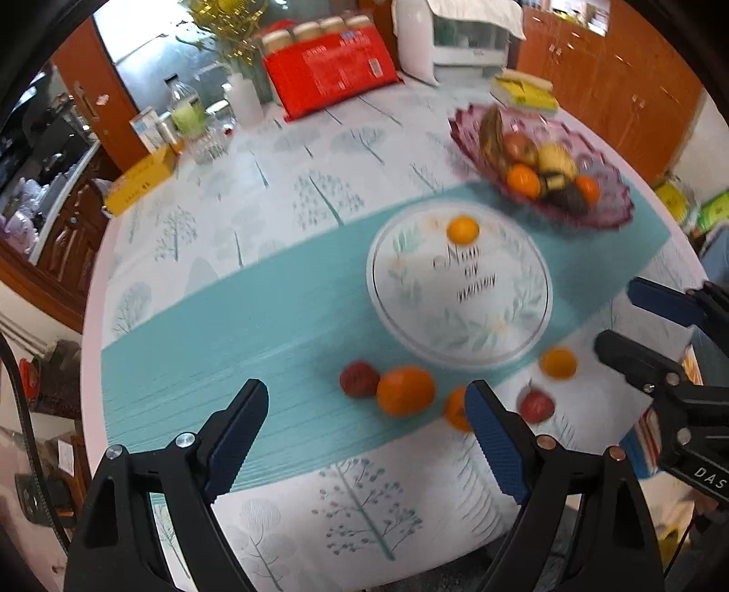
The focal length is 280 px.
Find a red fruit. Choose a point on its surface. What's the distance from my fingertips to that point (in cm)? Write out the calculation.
Where the fingertips would meet: at (362, 381), depth ≈ 13.1 cm
Red fruit: at (359, 379), depth ≈ 21.6 cm
Forward = object depth − fingertip depth = 21.6 − 13.1 = 8.5 cm
Right of the fingertips ≈ -0.2 cm
Down from the fingertips ≈ 2.1 cm
Total distance = √(forward² + right² + down²) = √(8.5² + (-0.2)² + 2.1²) = 8.8 cm
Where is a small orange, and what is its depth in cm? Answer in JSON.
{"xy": [558, 363], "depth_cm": 20.1}
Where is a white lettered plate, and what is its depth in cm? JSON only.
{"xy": [456, 328], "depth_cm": 25.1}
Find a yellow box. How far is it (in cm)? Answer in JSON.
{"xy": [141, 182], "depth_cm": 41.2}
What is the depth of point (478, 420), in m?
0.097
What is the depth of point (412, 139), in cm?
38.7
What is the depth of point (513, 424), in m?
0.079
